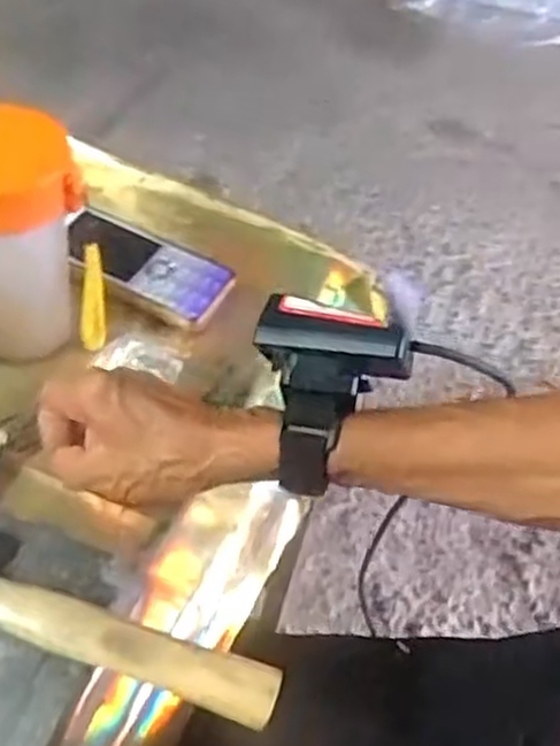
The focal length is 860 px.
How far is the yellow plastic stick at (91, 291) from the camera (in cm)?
48.7
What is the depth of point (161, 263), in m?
0.545
